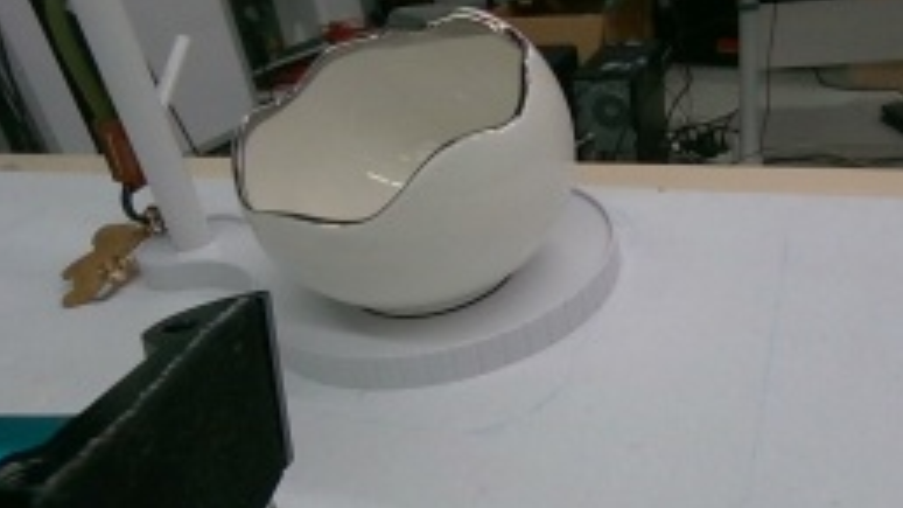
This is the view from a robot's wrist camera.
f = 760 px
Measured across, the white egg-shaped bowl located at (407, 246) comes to 4.8 inches.
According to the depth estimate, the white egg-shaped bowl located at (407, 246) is 10.3 inches from the camera.
